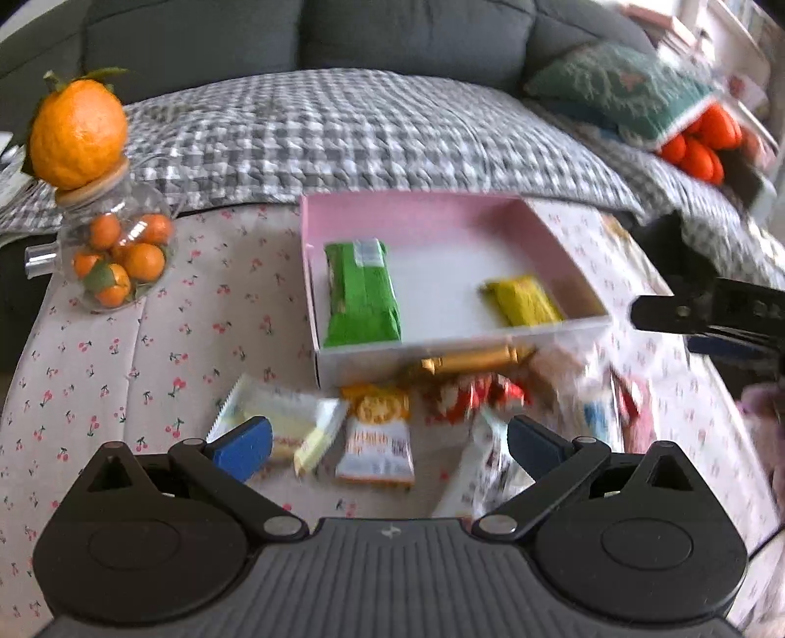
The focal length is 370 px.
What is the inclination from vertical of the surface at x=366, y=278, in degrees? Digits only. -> 86
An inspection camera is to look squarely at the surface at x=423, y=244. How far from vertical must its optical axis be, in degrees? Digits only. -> 1
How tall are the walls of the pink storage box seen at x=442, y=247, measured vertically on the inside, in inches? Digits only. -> 1.8
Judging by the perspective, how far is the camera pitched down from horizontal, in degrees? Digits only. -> 49
